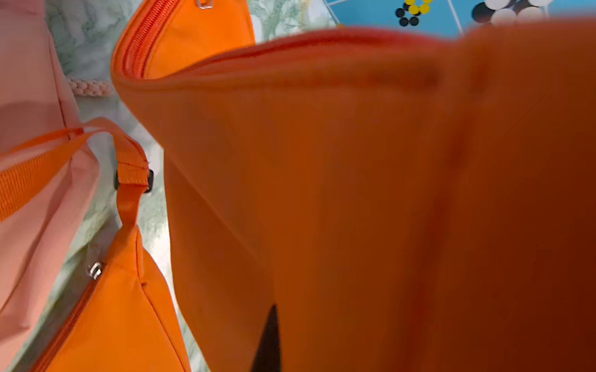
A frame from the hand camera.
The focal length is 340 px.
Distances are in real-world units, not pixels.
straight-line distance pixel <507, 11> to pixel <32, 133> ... 65.2 cm
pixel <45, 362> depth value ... 25.8 cm
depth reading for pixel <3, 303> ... 23.2 cm
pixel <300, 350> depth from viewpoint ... 6.9 cm
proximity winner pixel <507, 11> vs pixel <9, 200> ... pixel <9, 200>
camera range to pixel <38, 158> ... 19.7 cm
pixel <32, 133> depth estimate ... 21.8 cm
